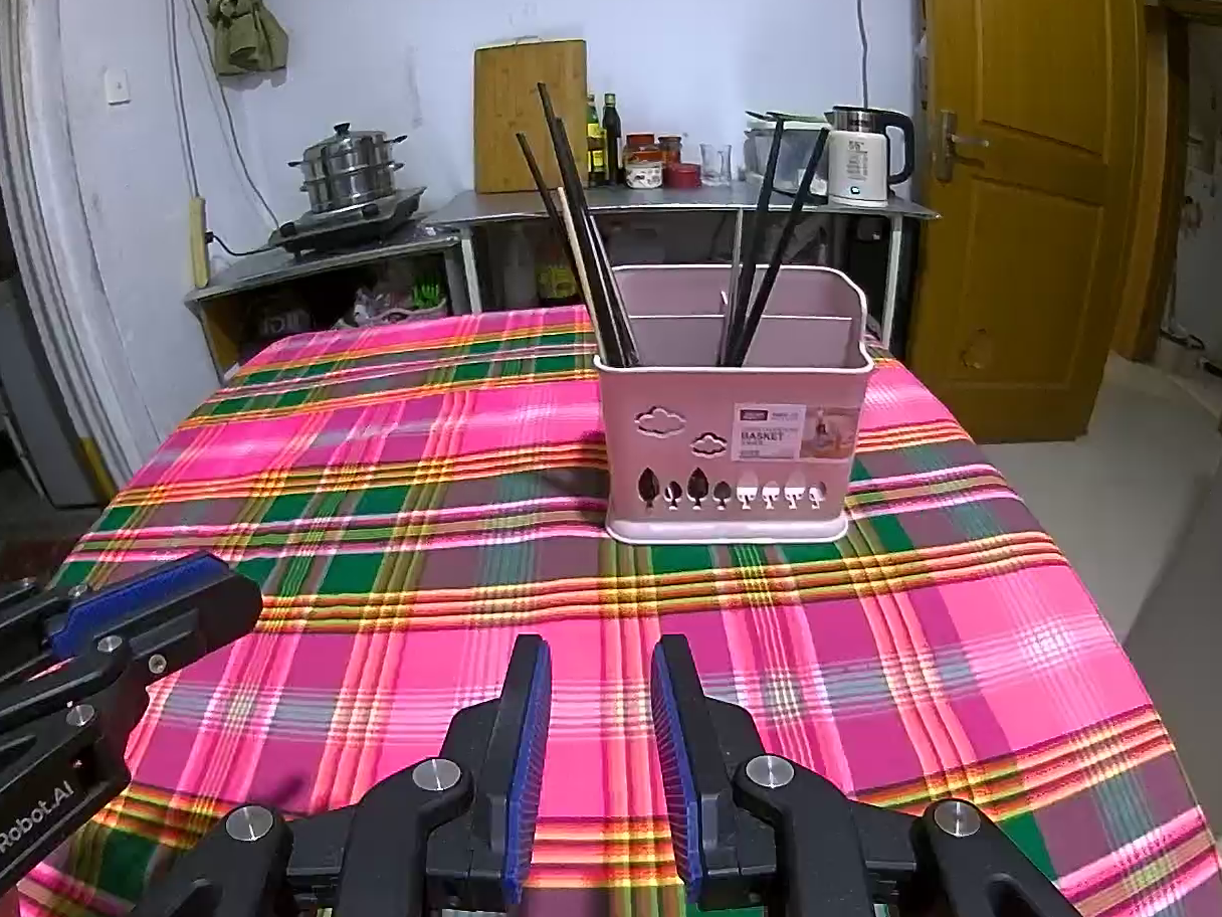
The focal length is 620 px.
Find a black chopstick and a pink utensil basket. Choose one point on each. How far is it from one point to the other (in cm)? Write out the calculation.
Black chopstick: pixel (747, 341), depth: about 32.7 cm
Pink utensil basket: pixel (719, 454), depth: about 33.3 cm
Offset in the image plane: about 6.5 cm
Depth offset = 33.3 - 32.7 = 0.6 cm
Straight-line distance = sqrt(offset in the image plane^2 + depth offset^2) = sqrt(6.5^2 + 0.6^2) = 6.5 cm
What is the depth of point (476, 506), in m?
0.411
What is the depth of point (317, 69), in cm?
135.7
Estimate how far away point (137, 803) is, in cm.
22.6
